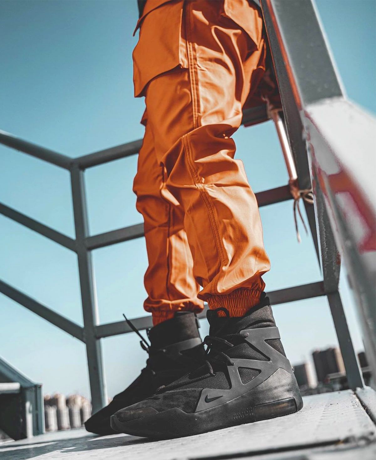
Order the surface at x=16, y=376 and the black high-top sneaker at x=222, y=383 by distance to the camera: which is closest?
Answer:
black high-top sneaker at x=222, y=383
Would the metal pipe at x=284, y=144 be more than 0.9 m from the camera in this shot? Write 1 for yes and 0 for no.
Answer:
1
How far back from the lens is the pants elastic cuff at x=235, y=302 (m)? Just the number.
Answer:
0.993
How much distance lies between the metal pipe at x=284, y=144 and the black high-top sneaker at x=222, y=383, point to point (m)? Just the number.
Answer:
0.815
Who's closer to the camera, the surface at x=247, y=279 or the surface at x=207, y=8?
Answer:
surface at x=247, y=279
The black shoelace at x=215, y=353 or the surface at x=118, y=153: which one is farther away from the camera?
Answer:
surface at x=118, y=153
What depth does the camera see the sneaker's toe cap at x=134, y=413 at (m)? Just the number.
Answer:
0.919
